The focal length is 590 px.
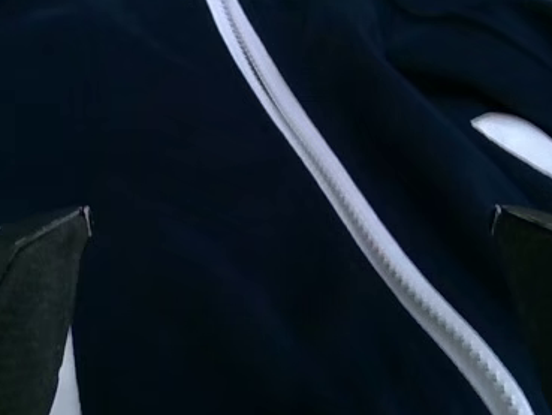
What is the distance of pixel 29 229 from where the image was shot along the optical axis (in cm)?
8.3

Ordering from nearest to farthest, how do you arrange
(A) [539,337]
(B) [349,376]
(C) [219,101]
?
(A) [539,337] < (B) [349,376] < (C) [219,101]

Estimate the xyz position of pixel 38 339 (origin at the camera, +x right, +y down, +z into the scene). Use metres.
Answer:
(-0.032, 0.018, 0.078)

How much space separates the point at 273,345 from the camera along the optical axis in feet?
0.492

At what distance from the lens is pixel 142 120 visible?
0.191 m

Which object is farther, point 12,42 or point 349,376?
point 12,42

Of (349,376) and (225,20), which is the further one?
(225,20)

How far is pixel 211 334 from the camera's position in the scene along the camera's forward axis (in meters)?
0.150

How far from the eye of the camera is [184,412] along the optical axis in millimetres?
140

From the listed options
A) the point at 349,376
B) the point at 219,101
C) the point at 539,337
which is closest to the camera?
the point at 539,337

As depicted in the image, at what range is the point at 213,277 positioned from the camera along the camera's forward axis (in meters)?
0.159

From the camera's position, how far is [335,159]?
0.634 feet

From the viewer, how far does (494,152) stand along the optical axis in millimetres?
211

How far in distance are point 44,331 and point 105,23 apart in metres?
0.170

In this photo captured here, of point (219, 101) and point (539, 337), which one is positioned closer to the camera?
point (539, 337)

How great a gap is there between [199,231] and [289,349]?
0.042 meters

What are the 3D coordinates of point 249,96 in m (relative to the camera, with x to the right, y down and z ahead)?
(-0.010, -0.039, 0.206)

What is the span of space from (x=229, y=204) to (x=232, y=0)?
0.358 ft

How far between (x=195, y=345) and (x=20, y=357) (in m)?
0.079

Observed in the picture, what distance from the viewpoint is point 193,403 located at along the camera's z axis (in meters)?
0.141

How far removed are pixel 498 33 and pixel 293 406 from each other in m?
0.180

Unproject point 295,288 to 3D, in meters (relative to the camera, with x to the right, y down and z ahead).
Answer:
(0.005, 0.022, 0.163)

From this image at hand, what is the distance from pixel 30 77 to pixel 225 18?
0.263 ft
